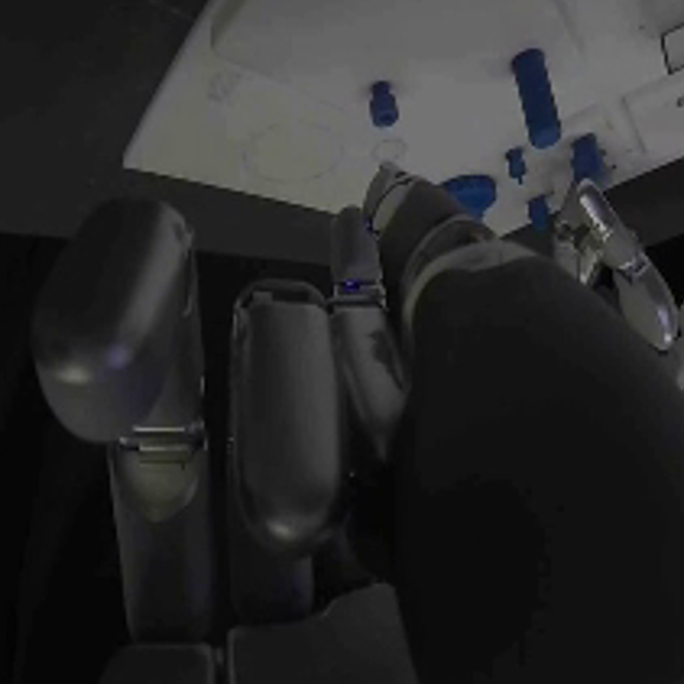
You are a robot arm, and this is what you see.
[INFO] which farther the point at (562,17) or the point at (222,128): The point at (222,128)
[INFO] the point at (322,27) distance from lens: 155 mm
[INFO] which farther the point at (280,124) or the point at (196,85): The point at (280,124)
